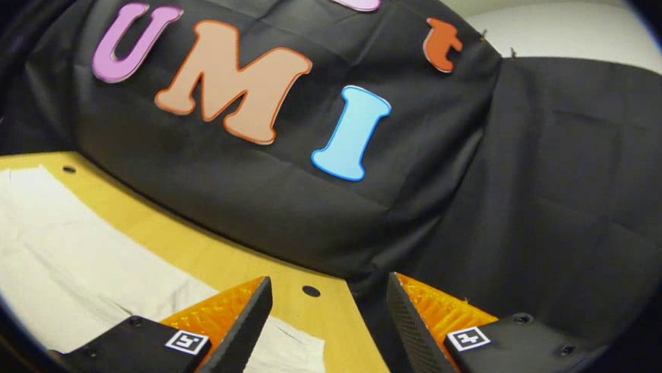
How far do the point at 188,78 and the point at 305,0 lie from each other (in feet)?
1.32

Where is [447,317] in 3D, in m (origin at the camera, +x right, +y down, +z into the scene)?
(0.055, 0.072, 0.091)

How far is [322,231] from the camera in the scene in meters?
0.71

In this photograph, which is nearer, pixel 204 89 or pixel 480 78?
pixel 204 89

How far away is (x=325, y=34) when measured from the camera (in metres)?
0.53

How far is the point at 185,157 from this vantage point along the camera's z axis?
1.757 feet

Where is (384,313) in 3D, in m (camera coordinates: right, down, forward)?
(0.205, 0.559, 0.812)

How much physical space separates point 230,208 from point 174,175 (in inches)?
7.23

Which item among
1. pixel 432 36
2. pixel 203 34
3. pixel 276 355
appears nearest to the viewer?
pixel 276 355

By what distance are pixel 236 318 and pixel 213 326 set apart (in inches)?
0.56

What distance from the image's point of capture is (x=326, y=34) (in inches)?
20.95

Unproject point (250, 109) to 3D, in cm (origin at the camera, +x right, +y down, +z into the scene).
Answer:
(-19.5, -20.9, 54.2)

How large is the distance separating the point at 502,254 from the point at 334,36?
0.90m

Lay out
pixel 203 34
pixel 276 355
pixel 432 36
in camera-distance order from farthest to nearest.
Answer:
pixel 432 36 > pixel 203 34 > pixel 276 355

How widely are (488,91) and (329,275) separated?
101.5cm

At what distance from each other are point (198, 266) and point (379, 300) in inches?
26.94

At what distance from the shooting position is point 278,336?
368 millimetres

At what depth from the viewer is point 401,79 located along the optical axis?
641 mm

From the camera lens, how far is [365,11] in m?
0.54

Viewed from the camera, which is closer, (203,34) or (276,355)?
(276,355)

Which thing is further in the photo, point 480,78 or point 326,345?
point 480,78

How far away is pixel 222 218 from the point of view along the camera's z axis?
62.3cm

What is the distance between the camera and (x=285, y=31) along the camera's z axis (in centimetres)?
50.1
